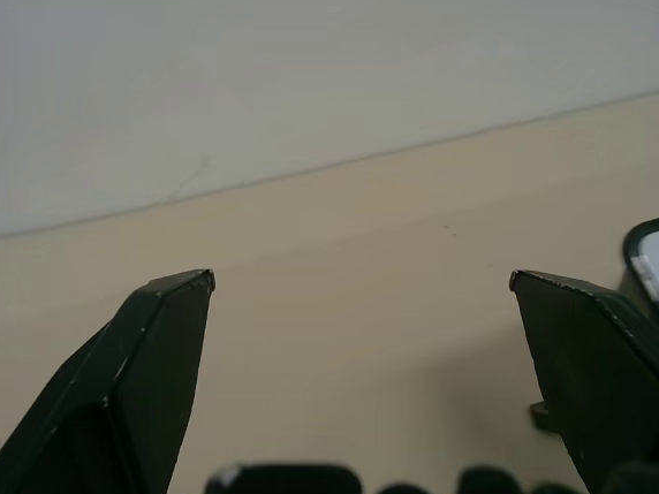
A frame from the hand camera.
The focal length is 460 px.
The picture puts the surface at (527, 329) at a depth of 98mm.
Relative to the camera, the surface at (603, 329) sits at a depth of 72mm.
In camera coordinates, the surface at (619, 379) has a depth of 68mm.
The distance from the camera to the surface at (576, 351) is 78mm.
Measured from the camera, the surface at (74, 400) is 58mm away.
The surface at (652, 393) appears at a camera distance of 62mm.
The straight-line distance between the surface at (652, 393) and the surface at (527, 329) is 36mm.
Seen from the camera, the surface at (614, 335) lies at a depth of 69mm.
